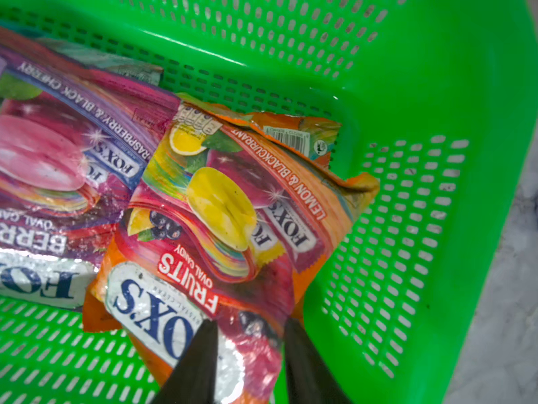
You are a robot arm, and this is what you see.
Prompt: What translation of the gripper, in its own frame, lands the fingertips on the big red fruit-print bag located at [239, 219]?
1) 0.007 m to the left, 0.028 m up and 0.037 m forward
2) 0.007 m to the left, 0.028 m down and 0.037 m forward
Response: 1) 0.007 m to the left, 0.028 m up and 0.037 m forward

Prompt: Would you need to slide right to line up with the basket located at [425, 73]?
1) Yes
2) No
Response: 1) Yes

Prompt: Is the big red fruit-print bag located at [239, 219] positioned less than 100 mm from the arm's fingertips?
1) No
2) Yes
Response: 2) Yes

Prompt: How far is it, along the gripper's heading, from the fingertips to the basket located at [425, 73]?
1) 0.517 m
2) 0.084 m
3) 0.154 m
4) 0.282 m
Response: 2) 0.084 m

